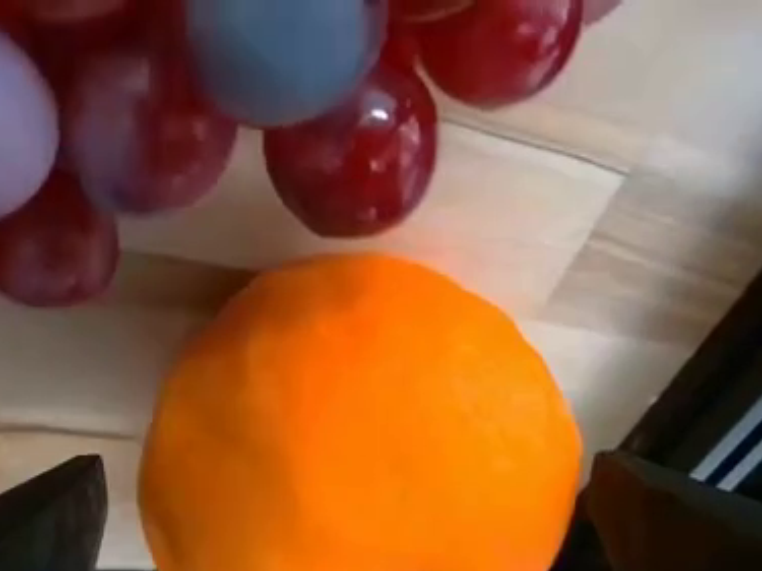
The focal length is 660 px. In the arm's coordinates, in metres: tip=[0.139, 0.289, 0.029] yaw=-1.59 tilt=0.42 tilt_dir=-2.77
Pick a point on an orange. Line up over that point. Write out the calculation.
Orange: at (358, 458)
Spot straight below the gripper: (358, 475)
Gap right in the image ≈ -0.003 m
Gap up in the image ≈ 0.014 m
Image right, in the arm's axes = (cos(yaw), sin(yaw)) = (cos(-1.59), sin(-1.59)) = (-0.019, -1.000)
Image up, in the arm's axes = (-sin(yaw), cos(yaw)) = (1.000, -0.019)
Move = gap right * image right + gap up * image up = -0.003 * (-0.019, -1.000) + 0.014 * (1.000, -0.019) = (0.014, 0.003) m
New position = tip + move = (0.139, 0.289) + (0.014, 0.003) = (0.153, 0.292) m
Distance to move = sqrt(0.014^2 + 0.003^2) = 0.014 m
Lined up already (within 0.02 m)? 0.014 < 0.02, so yes
